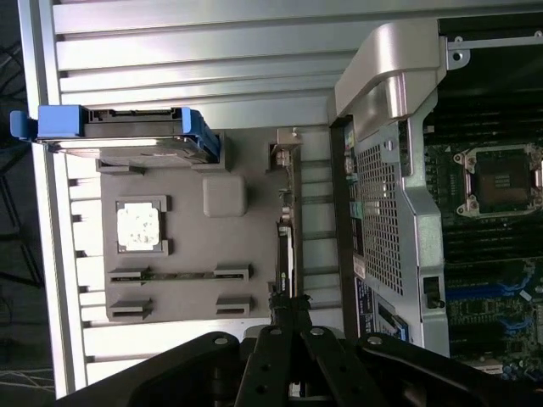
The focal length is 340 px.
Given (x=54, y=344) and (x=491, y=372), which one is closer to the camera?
(x=491, y=372)

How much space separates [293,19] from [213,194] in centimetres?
25.2

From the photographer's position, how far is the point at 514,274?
35.8 centimetres

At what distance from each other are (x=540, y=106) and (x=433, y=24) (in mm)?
242

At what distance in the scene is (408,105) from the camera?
206mm

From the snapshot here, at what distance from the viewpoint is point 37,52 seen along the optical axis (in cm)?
36.9

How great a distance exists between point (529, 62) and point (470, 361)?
11.69 inches

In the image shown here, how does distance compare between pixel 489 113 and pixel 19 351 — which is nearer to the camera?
pixel 489 113

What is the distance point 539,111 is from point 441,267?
271 millimetres

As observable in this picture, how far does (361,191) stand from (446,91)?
14.0cm

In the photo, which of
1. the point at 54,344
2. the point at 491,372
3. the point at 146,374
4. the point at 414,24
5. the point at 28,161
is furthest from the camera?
the point at 28,161

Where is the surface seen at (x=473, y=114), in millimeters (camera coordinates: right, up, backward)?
(216, 100, -351)

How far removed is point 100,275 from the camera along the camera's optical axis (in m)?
0.371

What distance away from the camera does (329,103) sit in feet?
1.132

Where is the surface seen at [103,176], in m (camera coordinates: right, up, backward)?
(-0.182, 0.034, -0.361)

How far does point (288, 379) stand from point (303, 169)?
306 mm

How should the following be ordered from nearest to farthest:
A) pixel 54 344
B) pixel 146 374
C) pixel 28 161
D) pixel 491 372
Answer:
pixel 146 374
pixel 491 372
pixel 54 344
pixel 28 161

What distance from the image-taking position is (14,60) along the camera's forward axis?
1.206 m

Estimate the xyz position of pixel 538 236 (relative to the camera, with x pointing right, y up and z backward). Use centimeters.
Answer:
(28.7, -3.1, -35.4)

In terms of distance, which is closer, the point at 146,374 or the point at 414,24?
the point at 146,374

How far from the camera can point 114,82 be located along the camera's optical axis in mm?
369

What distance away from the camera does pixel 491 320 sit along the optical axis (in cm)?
35.9

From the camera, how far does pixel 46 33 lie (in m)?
0.368
